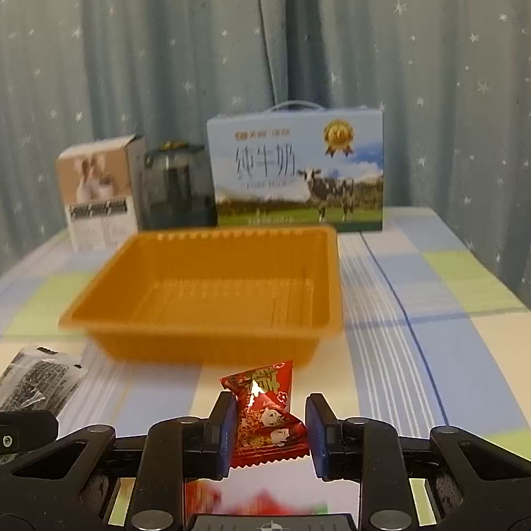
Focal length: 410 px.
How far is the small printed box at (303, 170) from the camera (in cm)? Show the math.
Actual size ≈ 27.3 cm
Endpoints: (212, 174), (383, 168)
Apparent size = √((383 − 212)² + (174 − 168)²) = 171 px
Distance = focal length × actual size / apparent size = 410 × 27.3 / 171 = 65.5 cm
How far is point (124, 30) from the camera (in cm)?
66.4
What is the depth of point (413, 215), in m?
0.733
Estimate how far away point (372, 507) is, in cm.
6.1
